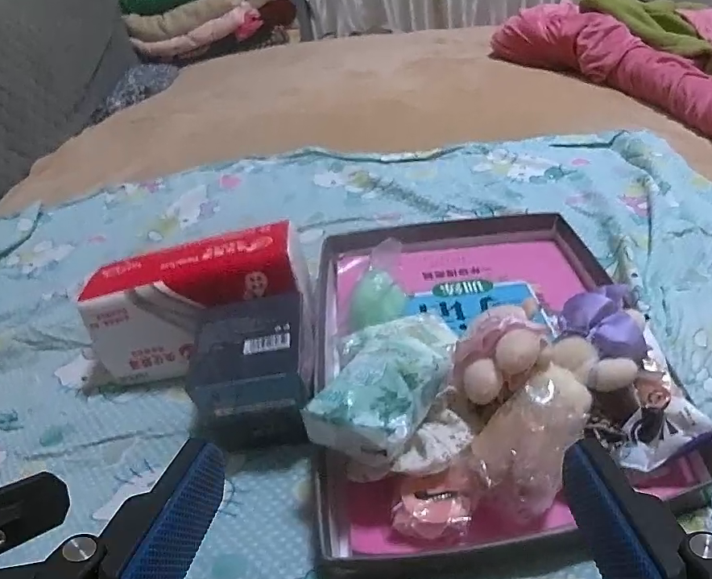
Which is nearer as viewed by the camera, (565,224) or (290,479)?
(290,479)

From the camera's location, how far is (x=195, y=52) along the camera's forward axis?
1.77 metres

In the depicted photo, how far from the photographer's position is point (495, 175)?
0.59 m

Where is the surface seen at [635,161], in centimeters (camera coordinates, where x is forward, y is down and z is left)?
(58.0, -17.8, -37.2)

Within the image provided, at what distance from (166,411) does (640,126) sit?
0.80m

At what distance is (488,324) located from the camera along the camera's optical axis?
27.4 cm

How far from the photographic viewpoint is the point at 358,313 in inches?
14.10

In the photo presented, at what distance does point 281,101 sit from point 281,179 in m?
0.44

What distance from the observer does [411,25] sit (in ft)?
8.65

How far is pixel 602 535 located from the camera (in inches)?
3.30

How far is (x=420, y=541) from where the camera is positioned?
234mm

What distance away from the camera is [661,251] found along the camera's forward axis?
408 mm

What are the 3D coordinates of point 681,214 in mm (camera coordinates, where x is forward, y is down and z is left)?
(454, -86, -352)

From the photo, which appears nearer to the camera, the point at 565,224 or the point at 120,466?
the point at 120,466

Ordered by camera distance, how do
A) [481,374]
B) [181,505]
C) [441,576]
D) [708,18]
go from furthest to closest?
[708,18], [481,374], [441,576], [181,505]

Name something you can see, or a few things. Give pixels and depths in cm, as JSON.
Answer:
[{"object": "round tan bed", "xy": [367, 97], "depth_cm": 94.2}, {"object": "pink floor", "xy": [535, 250], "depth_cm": 44.2}, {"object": "blue cartoon-cat cloth", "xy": [3, 274], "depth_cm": 57.0}, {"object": "dark blue box", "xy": [245, 378], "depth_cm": 28.2}]

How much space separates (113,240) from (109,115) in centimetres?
91.5

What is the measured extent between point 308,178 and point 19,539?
1.936ft
